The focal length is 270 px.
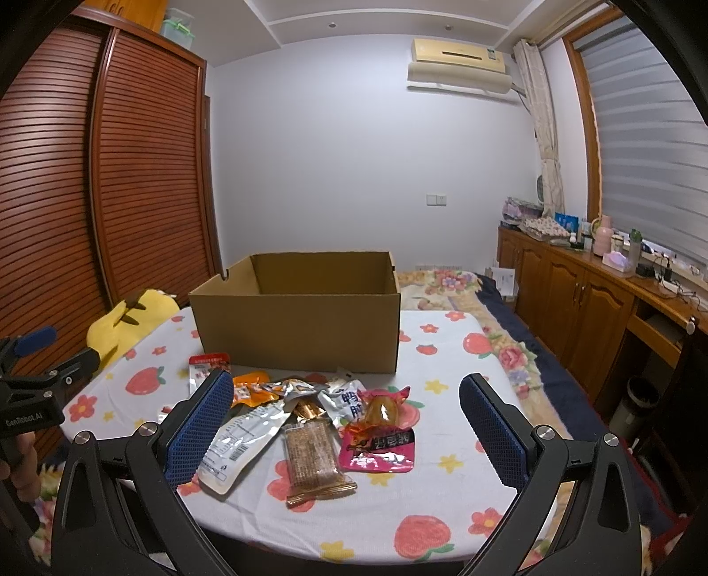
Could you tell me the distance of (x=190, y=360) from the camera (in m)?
0.344

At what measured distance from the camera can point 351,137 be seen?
1940 millimetres

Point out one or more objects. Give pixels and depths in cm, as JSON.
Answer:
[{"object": "snack packets", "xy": [310, 426], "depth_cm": 26.4}, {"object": "flat brown bar", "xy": [312, 461], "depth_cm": 22.0}, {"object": "open cardboard box", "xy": [301, 319], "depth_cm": 35.0}]

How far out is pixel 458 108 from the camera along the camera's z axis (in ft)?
5.722

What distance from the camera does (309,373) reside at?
38.2 centimetres

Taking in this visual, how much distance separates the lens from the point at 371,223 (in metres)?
2.200

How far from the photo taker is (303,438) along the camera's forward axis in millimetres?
247

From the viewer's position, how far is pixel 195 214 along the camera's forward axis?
3.968 ft

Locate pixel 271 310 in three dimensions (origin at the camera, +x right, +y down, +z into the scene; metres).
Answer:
(-0.100, 0.023, 0.349)

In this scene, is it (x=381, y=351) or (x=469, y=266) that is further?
(x=469, y=266)

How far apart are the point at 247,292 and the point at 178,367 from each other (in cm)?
21.1

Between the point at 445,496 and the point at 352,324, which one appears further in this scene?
the point at 352,324

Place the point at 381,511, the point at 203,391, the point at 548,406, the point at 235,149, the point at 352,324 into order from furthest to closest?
the point at 235,149
the point at 548,406
the point at 352,324
the point at 381,511
the point at 203,391

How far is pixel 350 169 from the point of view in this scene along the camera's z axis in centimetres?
204.3

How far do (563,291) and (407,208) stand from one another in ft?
4.484

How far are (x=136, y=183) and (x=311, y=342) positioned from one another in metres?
1.005

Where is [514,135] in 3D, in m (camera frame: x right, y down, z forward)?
(1.459, -1.377, 1.748)

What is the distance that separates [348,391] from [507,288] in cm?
199.8
